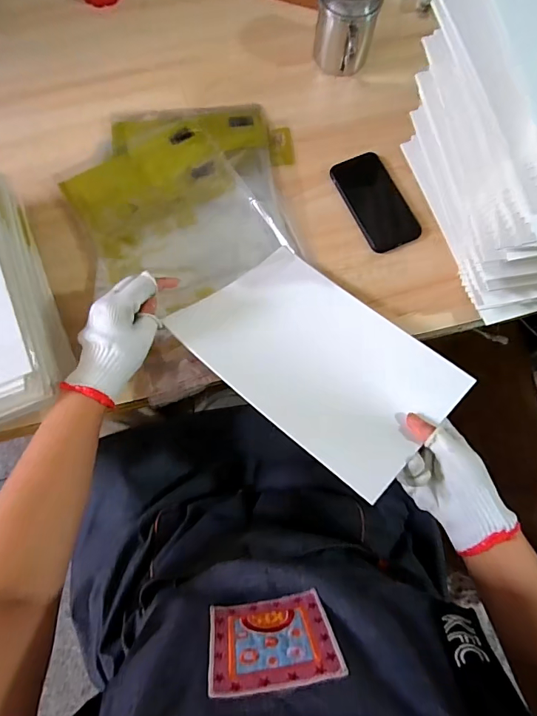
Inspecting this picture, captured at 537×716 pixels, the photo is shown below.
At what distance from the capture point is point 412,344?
1.572ft

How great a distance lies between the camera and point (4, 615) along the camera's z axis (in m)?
0.30

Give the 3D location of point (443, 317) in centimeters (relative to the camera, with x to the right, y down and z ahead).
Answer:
(23.1, -5.4, 54.8)

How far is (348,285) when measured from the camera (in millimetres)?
557

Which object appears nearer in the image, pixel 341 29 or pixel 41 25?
pixel 341 29

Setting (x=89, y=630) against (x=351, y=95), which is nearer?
(x=89, y=630)

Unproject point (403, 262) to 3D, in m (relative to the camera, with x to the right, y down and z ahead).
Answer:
(0.185, -0.131, 0.568)

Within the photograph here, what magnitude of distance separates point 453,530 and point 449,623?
134mm

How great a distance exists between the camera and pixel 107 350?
0.41 metres

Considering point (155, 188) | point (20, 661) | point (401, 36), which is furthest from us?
point (401, 36)

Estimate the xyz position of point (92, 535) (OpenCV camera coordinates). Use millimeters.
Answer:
(-228, 230, 533)

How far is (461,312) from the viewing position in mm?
549

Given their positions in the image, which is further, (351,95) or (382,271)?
(351,95)

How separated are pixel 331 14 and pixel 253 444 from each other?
620 mm

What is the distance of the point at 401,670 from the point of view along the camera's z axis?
244 mm

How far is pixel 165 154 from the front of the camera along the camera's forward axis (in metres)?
0.60

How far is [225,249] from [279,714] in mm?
490

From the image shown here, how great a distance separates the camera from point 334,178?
0.59 metres

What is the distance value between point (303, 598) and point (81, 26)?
2.857 feet

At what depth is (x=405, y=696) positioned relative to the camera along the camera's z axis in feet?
0.75

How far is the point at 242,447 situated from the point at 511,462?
680 millimetres

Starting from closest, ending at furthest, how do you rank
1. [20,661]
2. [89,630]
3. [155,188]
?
[20,661] < [89,630] < [155,188]

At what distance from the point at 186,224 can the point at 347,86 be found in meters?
0.34
